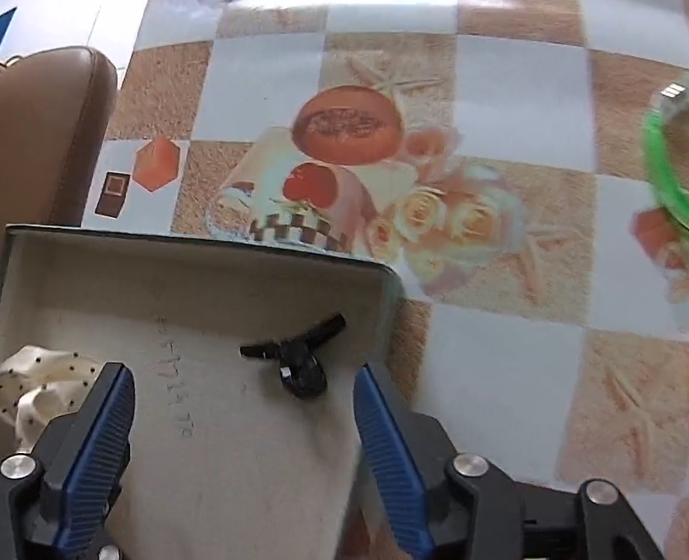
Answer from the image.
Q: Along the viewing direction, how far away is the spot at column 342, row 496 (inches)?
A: 7.4
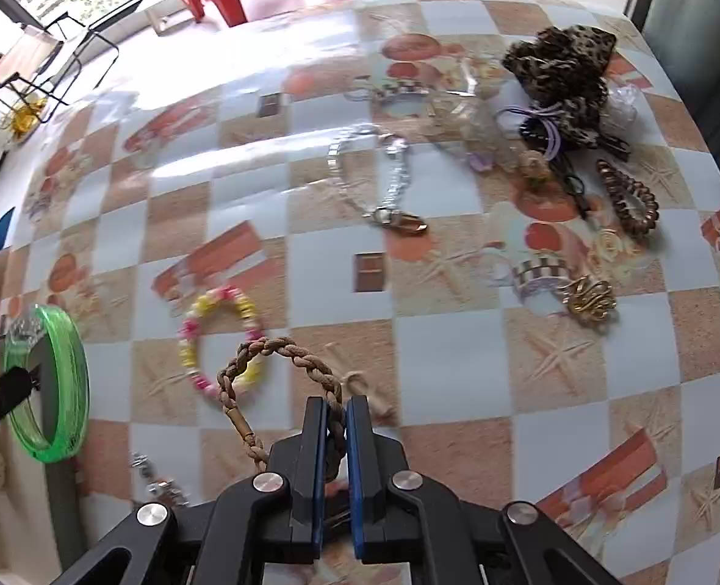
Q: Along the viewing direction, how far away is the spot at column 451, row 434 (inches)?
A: 7.8
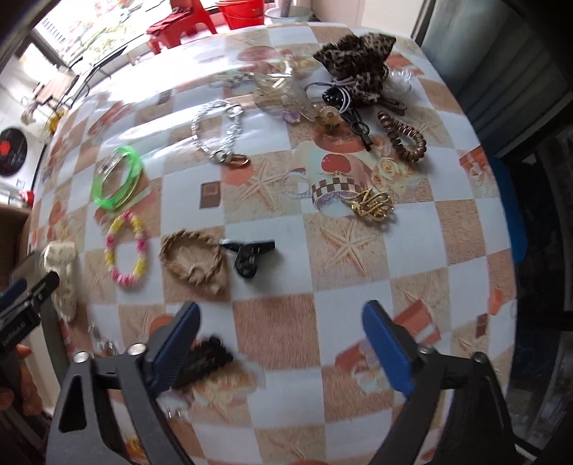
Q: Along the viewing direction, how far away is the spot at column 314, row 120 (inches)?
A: 7.4
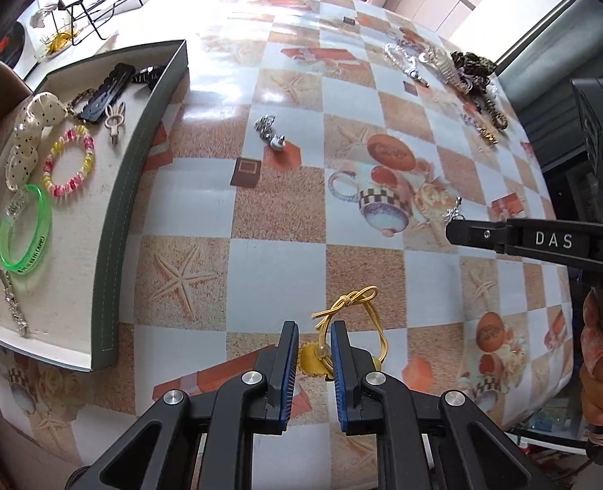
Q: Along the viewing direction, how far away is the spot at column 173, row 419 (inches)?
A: 2.1
